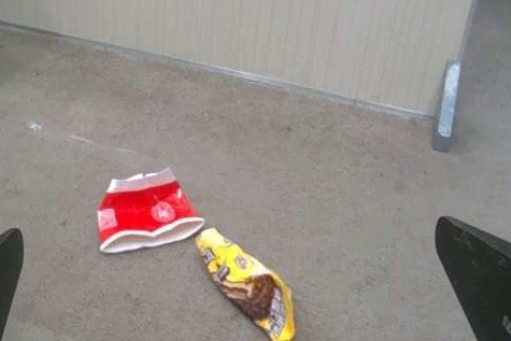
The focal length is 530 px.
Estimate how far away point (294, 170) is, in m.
1.028
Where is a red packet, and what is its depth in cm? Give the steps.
Location: (144, 210)
Endpoints: (97, 220), (189, 202)
Span in the image = √((189 − 97)² + (220 − 202)²) = 94 px
Physical span ≈ 15.2 cm
Depth = focal length × physical span / span in the image = 530 × 15.2 / 94 = 85.7 cm
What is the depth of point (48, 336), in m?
0.673
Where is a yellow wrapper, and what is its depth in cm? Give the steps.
Location: (256, 288)
Endpoints: (200, 234), (294, 328)
Span in the image = √((294 − 200)² + (328 − 234)²) = 133 px
Physical span ≈ 18.8 cm
Depth = focal length × physical span / span in the image = 530 × 18.8 / 133 = 74.9 cm
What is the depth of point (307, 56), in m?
1.295
